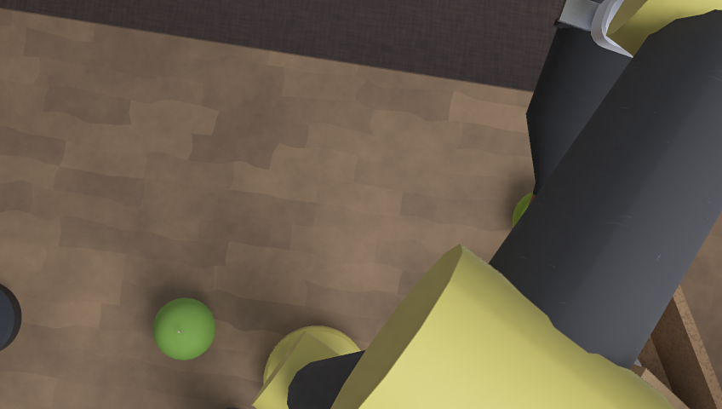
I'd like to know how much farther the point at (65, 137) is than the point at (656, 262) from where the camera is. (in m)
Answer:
Approx. 0.700 m
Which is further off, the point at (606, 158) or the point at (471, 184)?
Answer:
The point at (471, 184)
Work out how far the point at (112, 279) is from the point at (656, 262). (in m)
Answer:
Approx. 0.812 m
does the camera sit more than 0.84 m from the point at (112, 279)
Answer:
Yes
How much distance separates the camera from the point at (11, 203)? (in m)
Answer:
Approx. 1.048 m
